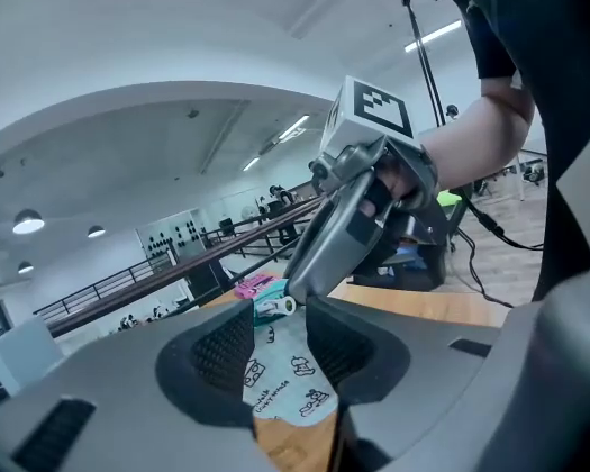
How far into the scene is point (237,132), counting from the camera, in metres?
4.02
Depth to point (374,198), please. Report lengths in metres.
0.12
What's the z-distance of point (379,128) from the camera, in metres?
0.10
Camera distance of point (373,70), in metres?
2.63
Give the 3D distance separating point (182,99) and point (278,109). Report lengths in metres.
3.60
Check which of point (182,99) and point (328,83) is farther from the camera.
point (328,83)
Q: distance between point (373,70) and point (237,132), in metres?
3.79
